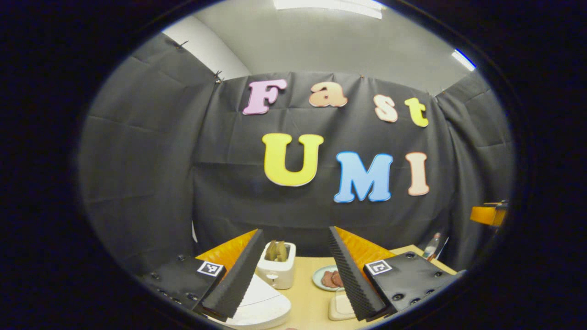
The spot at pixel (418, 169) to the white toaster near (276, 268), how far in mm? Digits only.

994

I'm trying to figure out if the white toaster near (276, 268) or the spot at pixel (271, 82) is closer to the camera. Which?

white toaster near (276, 268)

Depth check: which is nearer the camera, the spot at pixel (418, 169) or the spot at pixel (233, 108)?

spot at pixel (418, 169)

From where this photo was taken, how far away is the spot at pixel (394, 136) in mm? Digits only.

767

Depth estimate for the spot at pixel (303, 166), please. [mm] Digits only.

813

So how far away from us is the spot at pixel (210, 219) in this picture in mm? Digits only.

788

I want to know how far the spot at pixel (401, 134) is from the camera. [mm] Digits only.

760

